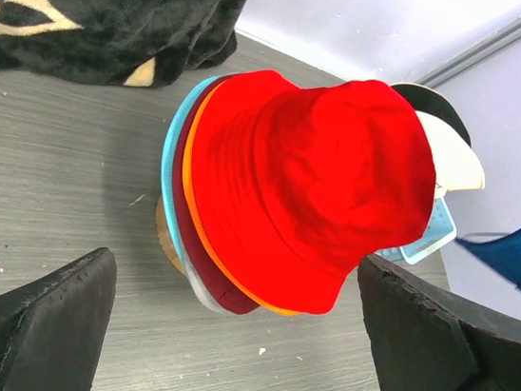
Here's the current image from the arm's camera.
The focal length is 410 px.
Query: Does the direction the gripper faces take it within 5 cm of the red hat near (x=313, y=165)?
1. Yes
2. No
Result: 2
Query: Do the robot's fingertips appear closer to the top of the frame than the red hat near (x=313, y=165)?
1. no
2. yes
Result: 1
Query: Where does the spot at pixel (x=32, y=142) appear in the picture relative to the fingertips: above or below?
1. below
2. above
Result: 2
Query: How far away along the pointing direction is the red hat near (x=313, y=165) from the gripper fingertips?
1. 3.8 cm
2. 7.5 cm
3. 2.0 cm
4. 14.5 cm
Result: 4
